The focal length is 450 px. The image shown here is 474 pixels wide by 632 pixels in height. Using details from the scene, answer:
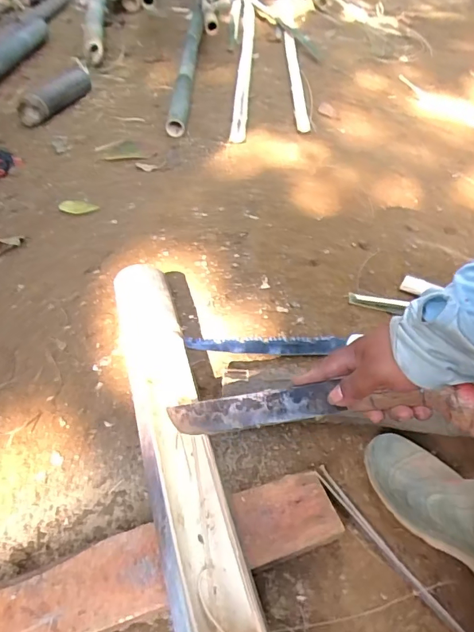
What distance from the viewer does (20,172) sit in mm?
1189

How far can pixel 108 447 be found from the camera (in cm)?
61.4

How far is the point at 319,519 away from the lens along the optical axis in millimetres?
523

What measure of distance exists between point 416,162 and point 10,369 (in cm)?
121.9

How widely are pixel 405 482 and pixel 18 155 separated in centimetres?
125.4

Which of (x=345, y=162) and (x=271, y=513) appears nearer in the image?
(x=271, y=513)

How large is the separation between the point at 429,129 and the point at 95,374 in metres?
1.423

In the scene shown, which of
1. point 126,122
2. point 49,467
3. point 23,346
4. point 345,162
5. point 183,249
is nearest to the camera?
point 49,467

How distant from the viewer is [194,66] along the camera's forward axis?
1.708m

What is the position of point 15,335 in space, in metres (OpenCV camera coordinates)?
(-0.375, 0.032, 0.763)

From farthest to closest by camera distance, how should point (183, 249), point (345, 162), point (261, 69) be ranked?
point (261, 69)
point (345, 162)
point (183, 249)

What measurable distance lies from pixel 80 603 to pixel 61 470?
0.593ft

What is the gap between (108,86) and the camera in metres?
1.663

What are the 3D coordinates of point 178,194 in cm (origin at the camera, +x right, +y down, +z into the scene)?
(-14.6, -30.1, 112.1)

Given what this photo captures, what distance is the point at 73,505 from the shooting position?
0.565 m

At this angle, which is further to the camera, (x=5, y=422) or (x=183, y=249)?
(x=183, y=249)

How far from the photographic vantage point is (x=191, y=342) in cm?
73.7

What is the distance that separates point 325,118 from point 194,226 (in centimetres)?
82.2

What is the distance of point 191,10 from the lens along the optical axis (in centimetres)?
239.0

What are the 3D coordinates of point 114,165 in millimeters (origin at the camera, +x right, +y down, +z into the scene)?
(-335, -412, 1236)

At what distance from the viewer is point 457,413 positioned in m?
0.375

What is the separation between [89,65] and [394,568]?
1927 millimetres

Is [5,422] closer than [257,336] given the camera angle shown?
Yes
